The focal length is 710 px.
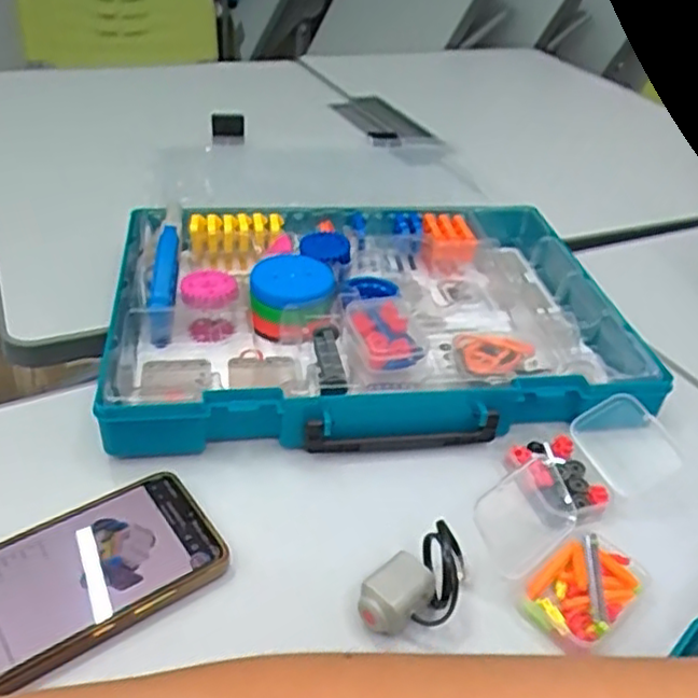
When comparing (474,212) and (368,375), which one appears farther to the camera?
(474,212)

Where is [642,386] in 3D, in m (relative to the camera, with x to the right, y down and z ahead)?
(0.185, 0.023, 0.446)

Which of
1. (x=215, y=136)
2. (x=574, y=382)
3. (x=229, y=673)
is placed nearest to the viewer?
(x=229, y=673)

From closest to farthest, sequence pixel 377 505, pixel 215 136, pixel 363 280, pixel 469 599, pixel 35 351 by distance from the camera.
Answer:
pixel 469 599
pixel 377 505
pixel 35 351
pixel 363 280
pixel 215 136

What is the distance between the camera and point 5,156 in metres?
0.575

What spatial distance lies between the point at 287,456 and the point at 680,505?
23.2cm

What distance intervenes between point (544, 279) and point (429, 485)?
0.254 m

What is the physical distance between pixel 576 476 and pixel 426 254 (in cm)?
23.8

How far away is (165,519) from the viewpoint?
37.7 centimetres

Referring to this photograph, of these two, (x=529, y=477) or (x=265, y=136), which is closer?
(x=529, y=477)

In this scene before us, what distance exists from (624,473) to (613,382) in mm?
57

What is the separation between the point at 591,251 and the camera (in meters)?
0.628

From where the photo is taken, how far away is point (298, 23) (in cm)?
141.9

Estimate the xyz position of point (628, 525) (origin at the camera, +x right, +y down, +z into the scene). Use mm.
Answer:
(158, 100, 400)

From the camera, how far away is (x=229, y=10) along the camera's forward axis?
1.611 m

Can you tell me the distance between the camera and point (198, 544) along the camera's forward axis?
0.365m

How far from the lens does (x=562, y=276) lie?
539 mm

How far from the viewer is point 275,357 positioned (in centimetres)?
49.3

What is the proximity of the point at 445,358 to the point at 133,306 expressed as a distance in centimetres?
21.9

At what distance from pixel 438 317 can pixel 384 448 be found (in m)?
0.128

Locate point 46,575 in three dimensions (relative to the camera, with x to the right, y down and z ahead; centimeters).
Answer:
(-15.1, 11.3, 35.3)

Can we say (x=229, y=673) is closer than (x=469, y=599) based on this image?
Yes

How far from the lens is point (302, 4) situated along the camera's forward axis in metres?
1.365
